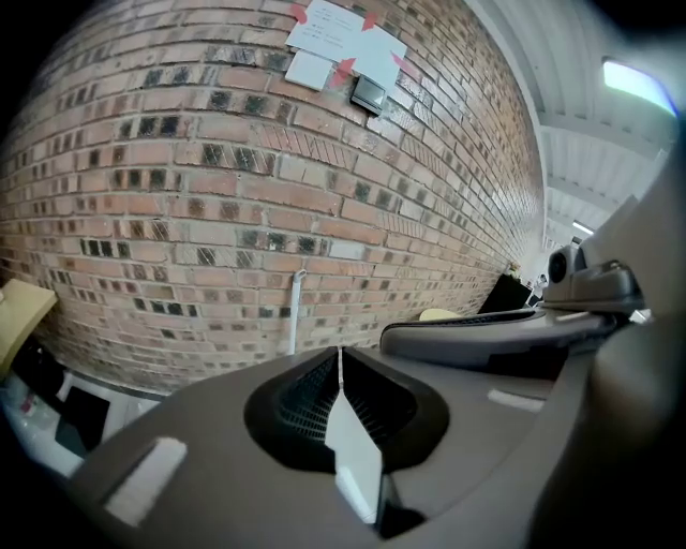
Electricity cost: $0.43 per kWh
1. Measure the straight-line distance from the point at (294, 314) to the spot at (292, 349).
approx. 14.8 cm
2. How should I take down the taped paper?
Peel the tape off slowly from each corner so the paper doesn't tear.
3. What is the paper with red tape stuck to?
The brick wall.
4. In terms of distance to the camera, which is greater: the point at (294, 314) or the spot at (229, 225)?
the point at (294, 314)
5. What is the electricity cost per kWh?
The electricity cost is $0.43 per kWh.
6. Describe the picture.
A fisheye view shows a grey and black device with a pale pointed piece in front of a brick wall that has taped paper on it, with a white ceiling and lights to the right.
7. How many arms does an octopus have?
An octopus has eight arms.
